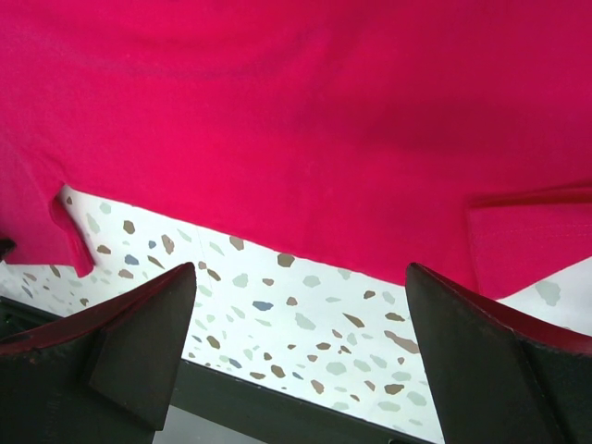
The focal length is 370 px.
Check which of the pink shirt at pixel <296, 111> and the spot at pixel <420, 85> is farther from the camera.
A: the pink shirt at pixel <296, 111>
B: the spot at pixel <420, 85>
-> A
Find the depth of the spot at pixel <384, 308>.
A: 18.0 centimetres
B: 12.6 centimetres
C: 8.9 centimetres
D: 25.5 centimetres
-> D
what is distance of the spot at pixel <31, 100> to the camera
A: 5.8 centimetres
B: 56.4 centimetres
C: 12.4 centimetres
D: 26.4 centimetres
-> D
